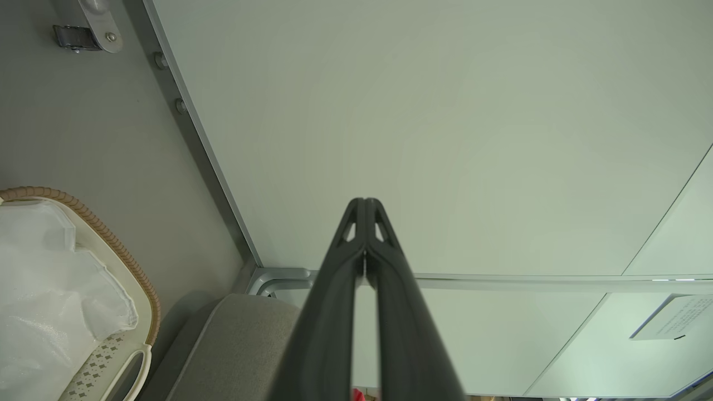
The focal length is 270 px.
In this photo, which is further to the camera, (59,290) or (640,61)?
(640,61)

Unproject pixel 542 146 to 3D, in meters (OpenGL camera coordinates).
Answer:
(0.386, 0.093, -0.565)

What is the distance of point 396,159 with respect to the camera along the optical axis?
0.62 m

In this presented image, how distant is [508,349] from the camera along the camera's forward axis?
3.555 ft

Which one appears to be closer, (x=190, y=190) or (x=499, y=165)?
(x=499, y=165)

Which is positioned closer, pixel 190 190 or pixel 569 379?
pixel 190 190

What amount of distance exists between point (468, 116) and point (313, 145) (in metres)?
0.33

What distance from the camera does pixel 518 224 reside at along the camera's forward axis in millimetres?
700

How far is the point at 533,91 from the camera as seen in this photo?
504 millimetres

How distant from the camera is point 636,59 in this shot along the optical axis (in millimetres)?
449

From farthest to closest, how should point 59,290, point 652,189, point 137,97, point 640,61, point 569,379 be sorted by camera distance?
point 569,379
point 652,189
point 137,97
point 640,61
point 59,290

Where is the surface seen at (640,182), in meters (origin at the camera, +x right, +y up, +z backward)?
(0.636, 0.017, -0.590)

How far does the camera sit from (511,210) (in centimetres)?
67.3

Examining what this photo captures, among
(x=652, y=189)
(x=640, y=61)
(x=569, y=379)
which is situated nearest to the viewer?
(x=640, y=61)

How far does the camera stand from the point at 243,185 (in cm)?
71.1

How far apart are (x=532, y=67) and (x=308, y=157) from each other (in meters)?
0.48

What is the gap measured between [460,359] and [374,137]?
3.568ft

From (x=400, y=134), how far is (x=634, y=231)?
66.9cm

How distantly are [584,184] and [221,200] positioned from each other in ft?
3.13

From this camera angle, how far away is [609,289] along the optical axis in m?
0.81

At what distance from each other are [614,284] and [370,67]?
964mm

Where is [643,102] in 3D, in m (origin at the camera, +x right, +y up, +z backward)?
(0.537, 0.166, -0.489)

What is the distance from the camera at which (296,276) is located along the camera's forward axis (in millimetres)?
908
